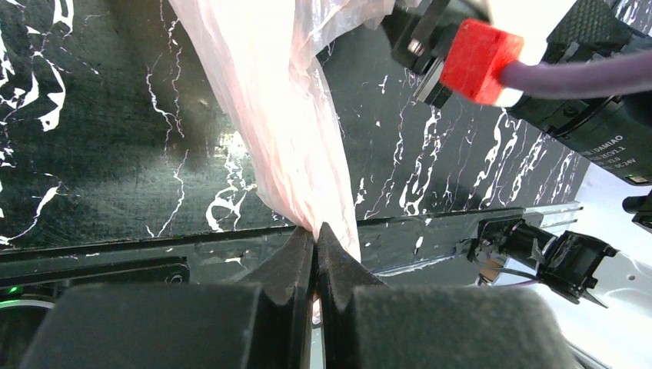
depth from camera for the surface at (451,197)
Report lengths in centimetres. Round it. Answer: about 42 centimetres
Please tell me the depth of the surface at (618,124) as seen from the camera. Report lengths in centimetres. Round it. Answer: about 15 centimetres
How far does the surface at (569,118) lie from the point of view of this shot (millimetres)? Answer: about 164 millimetres
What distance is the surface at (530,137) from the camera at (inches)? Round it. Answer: about 19 inches
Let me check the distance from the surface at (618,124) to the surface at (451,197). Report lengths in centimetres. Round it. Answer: about 27 centimetres
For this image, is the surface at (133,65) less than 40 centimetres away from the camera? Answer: yes
